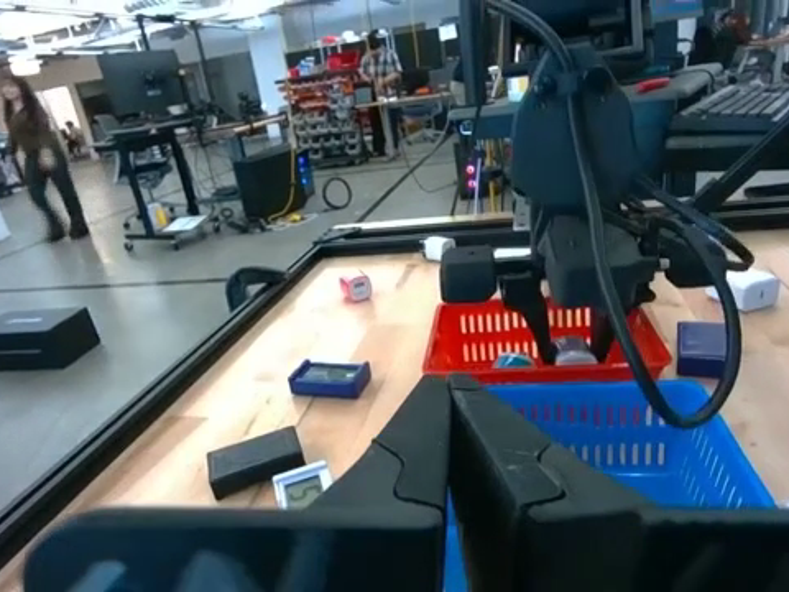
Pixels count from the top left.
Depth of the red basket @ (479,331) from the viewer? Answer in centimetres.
44.2
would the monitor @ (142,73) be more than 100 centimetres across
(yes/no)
No
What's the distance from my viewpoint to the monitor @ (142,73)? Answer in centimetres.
347.4
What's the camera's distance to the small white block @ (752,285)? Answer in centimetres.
46.6
